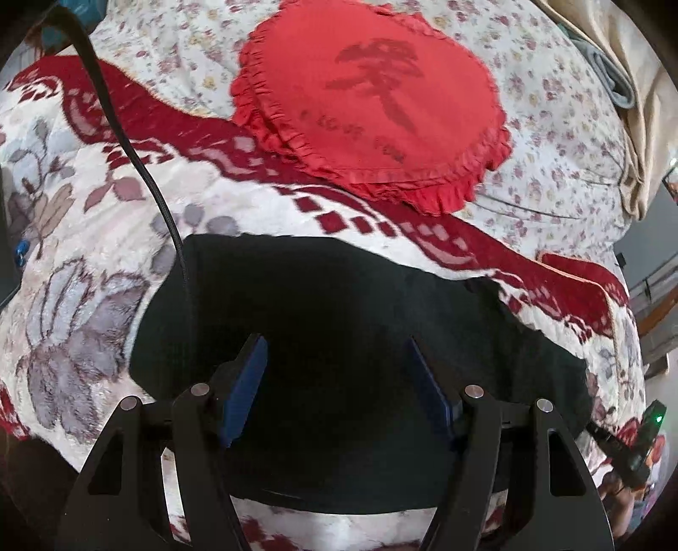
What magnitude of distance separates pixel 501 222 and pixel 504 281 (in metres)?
0.21

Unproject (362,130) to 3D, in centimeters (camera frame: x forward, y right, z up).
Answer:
(26.5, 3.1, 16.9)

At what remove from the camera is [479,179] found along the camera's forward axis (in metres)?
0.36

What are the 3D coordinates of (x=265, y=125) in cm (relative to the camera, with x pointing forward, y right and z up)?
(28.2, -8.9, 19.3)

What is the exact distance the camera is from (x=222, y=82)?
0.31 meters

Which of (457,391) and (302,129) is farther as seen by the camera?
(302,129)

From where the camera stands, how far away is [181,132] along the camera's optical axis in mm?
257

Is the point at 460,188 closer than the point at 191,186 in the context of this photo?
No

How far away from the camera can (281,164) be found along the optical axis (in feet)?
0.90

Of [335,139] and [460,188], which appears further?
[460,188]

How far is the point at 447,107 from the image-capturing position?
0.26 metres

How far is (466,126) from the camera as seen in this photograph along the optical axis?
28.0cm

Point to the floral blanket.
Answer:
(84, 296)

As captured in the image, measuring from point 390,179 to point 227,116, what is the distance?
0.26m

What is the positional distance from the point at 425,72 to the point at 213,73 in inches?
12.93

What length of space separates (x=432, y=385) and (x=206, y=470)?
74 mm

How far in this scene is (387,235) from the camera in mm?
265

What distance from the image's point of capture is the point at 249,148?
0.26 meters
